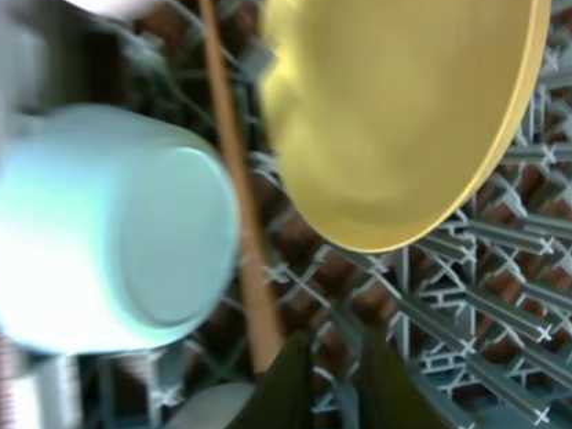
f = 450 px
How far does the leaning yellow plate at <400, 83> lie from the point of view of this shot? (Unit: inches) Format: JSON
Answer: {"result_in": 7.6}
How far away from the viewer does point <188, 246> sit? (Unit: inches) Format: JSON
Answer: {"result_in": 8.3}
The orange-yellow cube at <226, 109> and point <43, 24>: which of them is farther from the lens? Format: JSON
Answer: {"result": null}
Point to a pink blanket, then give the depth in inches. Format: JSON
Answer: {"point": null, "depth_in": null}
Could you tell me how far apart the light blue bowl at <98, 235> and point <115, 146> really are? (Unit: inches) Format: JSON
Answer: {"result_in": 1.5}
